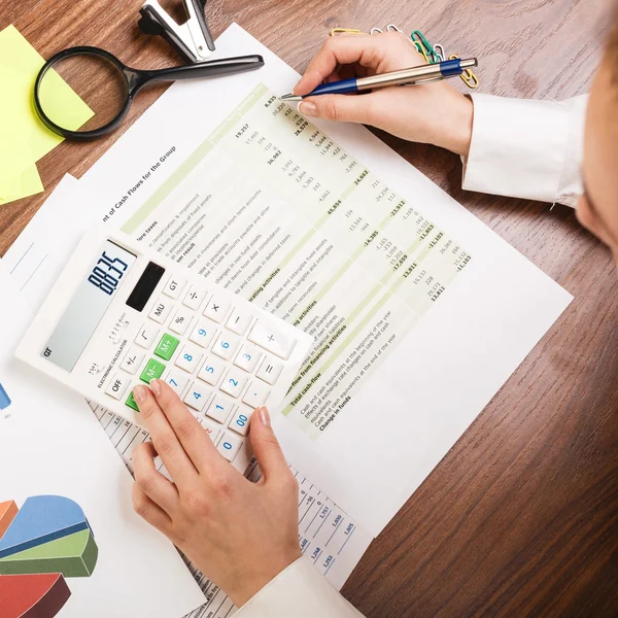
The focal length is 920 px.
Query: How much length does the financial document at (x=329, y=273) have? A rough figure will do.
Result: Approximately 30 centimetres.
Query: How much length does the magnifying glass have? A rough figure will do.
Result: Approximately 15 centimetres.
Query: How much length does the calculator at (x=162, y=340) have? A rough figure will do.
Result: Approximately 16 centimetres.
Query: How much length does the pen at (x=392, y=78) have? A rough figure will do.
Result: Approximately 13 centimetres.
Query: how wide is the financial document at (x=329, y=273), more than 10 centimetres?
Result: Yes.
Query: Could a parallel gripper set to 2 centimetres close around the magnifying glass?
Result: No.
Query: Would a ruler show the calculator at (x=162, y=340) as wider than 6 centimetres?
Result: Yes.
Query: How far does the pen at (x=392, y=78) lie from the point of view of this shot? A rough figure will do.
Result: Approximately 60 centimetres.
